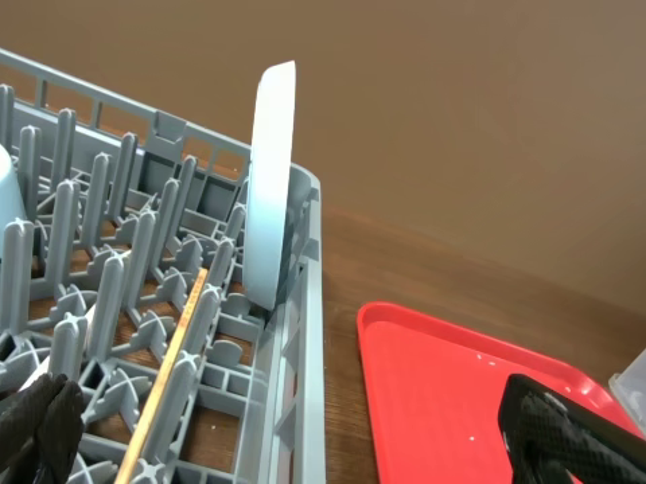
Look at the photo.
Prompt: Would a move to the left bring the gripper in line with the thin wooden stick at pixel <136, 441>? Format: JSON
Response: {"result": true}

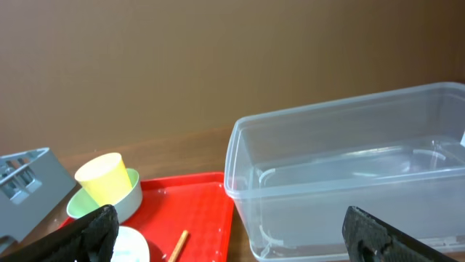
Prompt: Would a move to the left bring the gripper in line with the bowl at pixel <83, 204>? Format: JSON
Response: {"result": true}

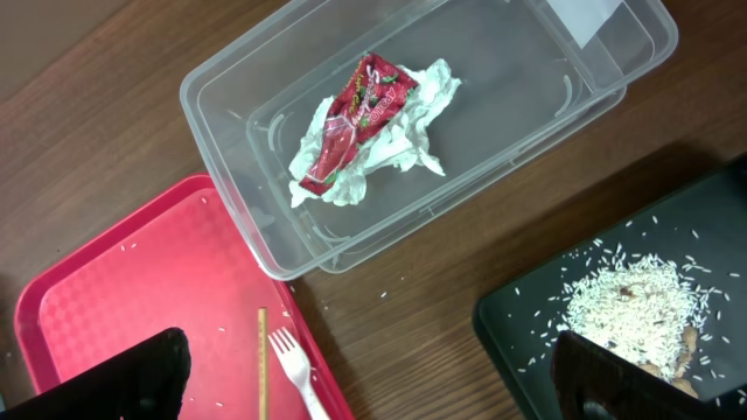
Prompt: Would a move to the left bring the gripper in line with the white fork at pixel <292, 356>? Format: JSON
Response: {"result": true}

